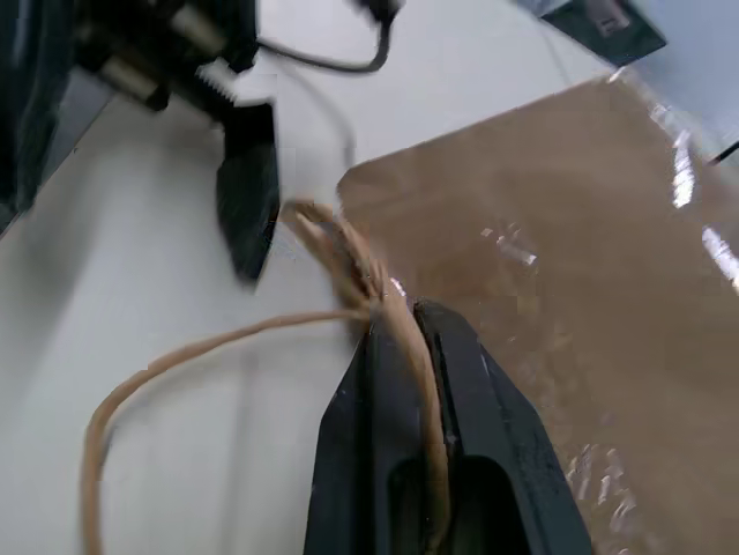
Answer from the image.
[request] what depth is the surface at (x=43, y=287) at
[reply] 132 millimeters
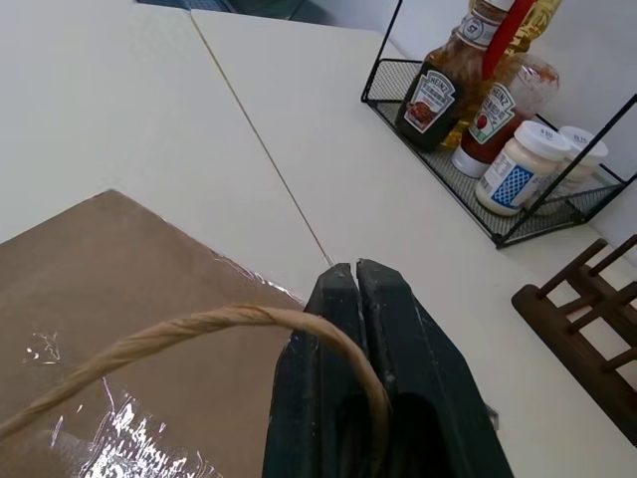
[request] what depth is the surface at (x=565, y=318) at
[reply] 357 millimeters
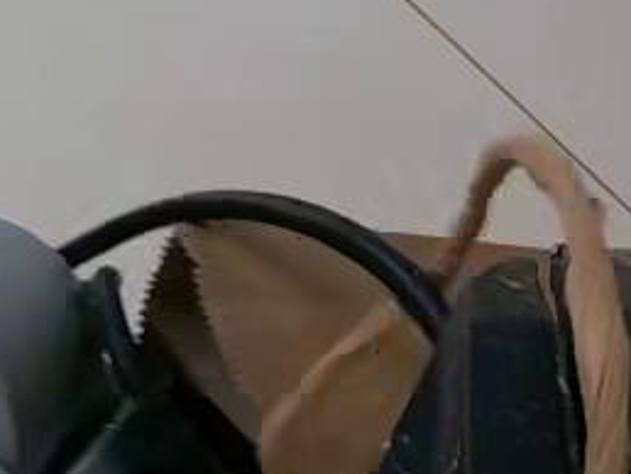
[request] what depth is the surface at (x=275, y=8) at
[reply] 489 millimeters
